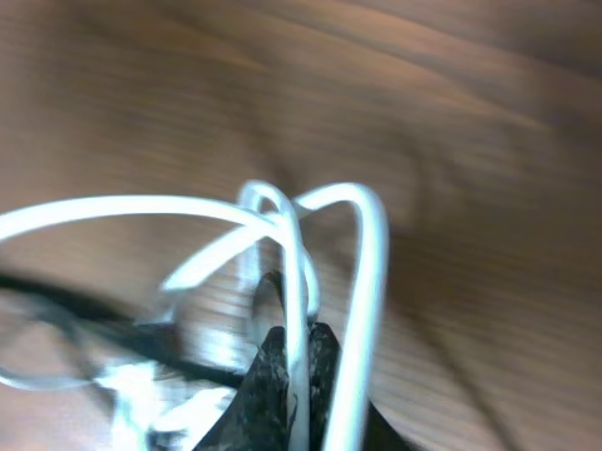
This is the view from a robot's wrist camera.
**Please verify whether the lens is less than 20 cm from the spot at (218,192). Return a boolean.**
True

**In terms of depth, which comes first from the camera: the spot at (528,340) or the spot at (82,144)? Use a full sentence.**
Between the spot at (528,340) and the spot at (82,144), the one closer to the camera is the spot at (528,340).

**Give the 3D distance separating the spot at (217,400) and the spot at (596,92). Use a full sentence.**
Going straight from the spot at (217,400) to the spot at (596,92) covers 17.6 cm.

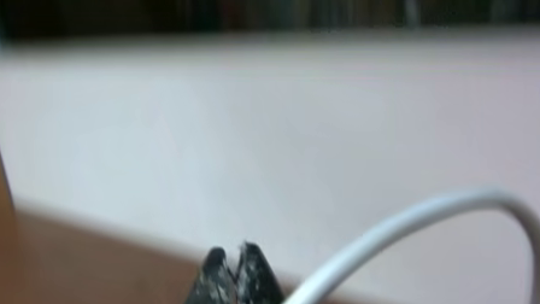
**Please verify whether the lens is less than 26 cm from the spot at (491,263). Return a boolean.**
False

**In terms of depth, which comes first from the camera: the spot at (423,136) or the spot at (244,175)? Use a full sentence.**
Between the spot at (423,136) and the spot at (244,175), the one closer to the camera is the spot at (423,136).

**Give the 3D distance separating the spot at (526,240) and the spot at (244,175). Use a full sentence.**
Going straight from the spot at (526,240) to the spot at (244,175) covers 37.9 cm.

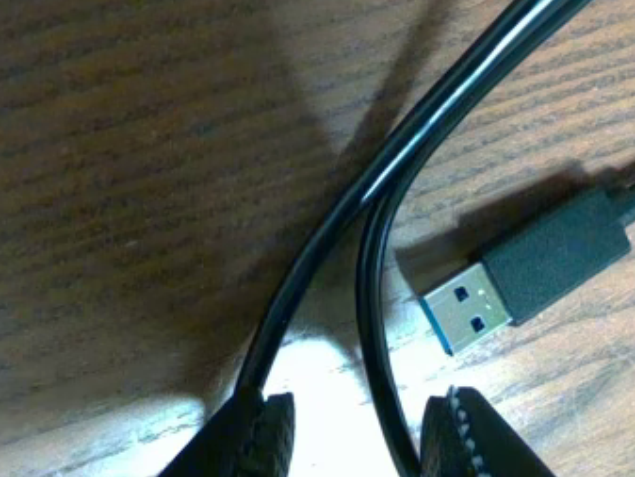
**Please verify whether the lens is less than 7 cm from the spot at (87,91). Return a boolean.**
False

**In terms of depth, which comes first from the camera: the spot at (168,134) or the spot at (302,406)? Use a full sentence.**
Between the spot at (168,134) and the spot at (302,406), the one closer to the camera is the spot at (168,134).

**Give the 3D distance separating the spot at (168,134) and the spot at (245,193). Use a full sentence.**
Going straight from the spot at (168,134) to the spot at (245,193) covers 1.5 cm.

